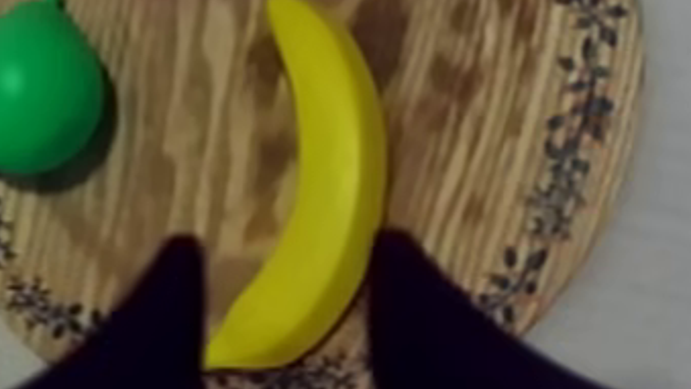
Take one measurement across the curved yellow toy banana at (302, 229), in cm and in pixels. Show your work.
Real size ≈ 13.8 cm
Endpoints: (279, 365), (340, 20)
Size in the image = √((340 - 279)² + (365 - 20)²) = 350 px
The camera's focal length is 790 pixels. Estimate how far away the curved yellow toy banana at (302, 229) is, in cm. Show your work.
Depth = focal length × real size / size in the image = 790 × 13.8 / 350 = 31.1 cm
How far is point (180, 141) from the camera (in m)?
0.351
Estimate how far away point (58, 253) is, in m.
0.343
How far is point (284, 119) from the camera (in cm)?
34.2
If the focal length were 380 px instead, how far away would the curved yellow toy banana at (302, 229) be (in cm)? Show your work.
Depth = focal length × real size / size in the image = 380 × 13.8 / 350 = 15.0 cm
